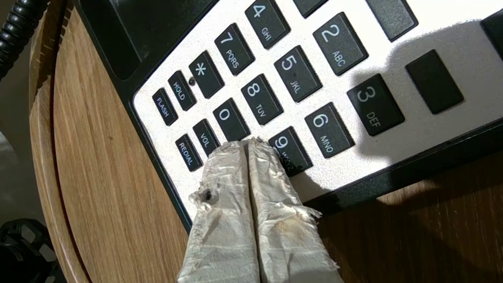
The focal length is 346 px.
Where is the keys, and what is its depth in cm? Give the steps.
Location: (289, 75)
Endpoints: (285, 54), (309, 95)
Span in pixels = sqrt((309 - 285)**2 + (95 - 54)**2) = 48 px
Real span ~ 1.5 cm
Depth = focal length * real span / span in pixels = 346 * 1.5 / 48 = 10.8 cm
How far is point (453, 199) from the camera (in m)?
0.12
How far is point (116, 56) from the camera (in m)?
0.16
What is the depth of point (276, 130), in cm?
11.6
